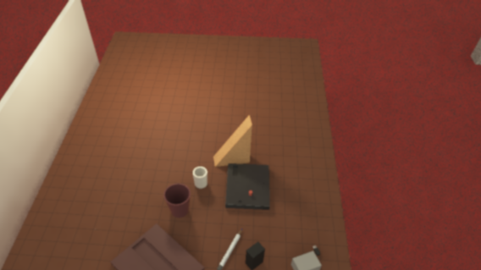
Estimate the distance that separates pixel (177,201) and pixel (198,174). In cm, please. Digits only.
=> 10.3
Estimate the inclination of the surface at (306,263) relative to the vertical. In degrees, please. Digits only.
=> 90
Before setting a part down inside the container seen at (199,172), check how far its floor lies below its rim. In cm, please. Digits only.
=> 4.4
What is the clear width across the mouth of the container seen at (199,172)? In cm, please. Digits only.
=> 3.3
